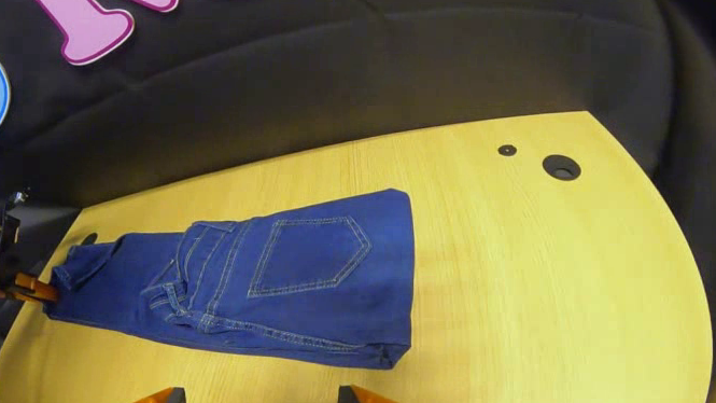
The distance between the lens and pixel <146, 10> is 29 centimetres.
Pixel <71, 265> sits 49 centimetres from the camera.
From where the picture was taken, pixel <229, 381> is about 29 centimetres away.
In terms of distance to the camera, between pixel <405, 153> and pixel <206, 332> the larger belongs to pixel <405, 153>.
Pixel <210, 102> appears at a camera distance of 44 centimetres.
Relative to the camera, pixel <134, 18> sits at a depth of 30 centimetres.
